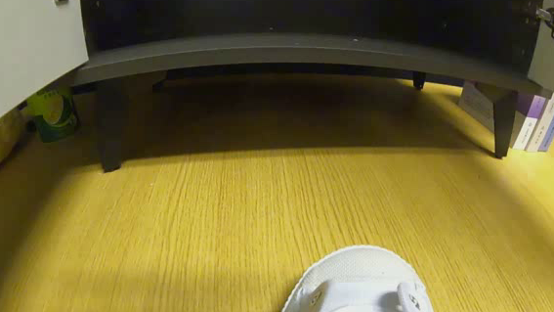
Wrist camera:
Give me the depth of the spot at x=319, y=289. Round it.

14 cm

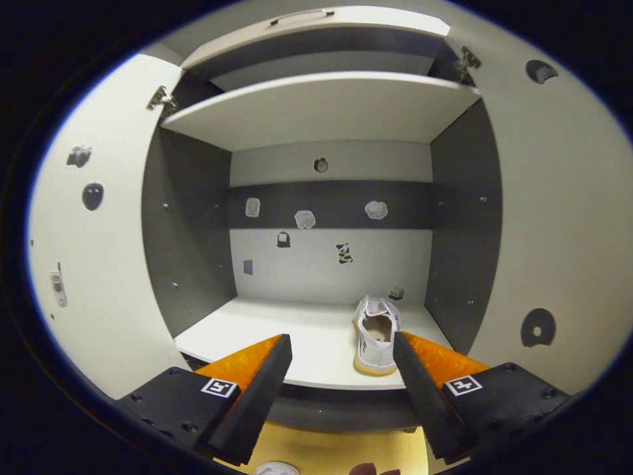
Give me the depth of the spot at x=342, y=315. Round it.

44 cm

